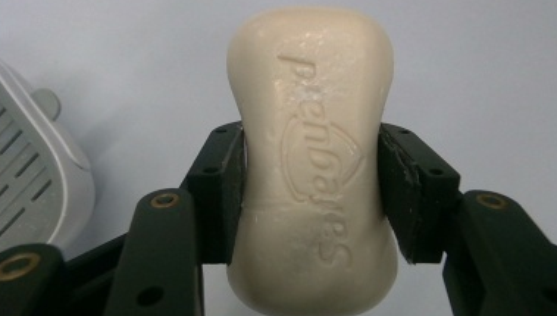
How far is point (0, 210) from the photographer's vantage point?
0.176 m

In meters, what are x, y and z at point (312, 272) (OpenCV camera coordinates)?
(0.008, 0.029, 0.079)

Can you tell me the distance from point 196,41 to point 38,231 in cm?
15.2

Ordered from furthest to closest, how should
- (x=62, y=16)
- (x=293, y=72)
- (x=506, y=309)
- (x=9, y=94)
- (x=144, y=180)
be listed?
(x=62, y=16)
(x=144, y=180)
(x=9, y=94)
(x=293, y=72)
(x=506, y=309)

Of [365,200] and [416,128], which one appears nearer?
[365,200]

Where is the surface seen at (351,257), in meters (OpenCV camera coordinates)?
(0.019, 0.025, 0.080)

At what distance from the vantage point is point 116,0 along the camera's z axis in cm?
23.6

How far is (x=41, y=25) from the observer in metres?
0.231

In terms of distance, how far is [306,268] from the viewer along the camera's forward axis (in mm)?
79

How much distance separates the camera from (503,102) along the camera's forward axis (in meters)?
0.222

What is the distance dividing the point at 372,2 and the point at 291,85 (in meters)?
0.193

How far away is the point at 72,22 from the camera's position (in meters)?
0.232

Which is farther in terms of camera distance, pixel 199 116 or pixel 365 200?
pixel 199 116

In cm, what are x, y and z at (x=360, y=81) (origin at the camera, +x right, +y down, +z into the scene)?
(2.1, -2.0, 8.1)

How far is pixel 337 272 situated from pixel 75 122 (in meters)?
0.211

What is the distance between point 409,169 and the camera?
3.01 inches

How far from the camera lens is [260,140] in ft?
0.274

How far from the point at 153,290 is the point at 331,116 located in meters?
0.055

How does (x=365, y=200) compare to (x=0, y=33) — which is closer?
(x=365, y=200)

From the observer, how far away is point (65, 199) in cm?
16.3

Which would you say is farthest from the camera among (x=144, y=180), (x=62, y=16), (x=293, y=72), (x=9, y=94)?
(x=62, y=16)

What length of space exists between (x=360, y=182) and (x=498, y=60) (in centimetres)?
21.5

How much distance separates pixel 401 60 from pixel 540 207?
138 mm
